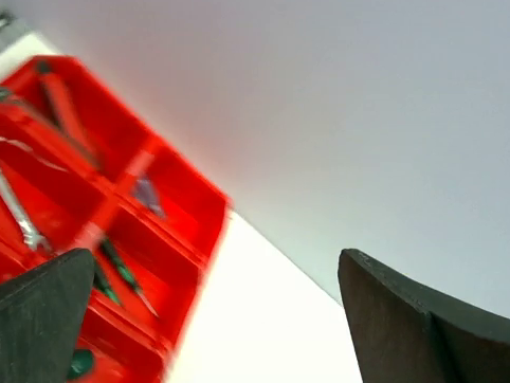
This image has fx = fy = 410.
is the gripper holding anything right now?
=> no, its dark fingers are open with nothing between them.
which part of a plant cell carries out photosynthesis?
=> the chloroplast
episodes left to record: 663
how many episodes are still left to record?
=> 663 episodes
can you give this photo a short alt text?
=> red divided tray of hand tools
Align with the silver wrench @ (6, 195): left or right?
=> Left
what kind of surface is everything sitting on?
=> it's a plain white surface next to a pale grey wall.
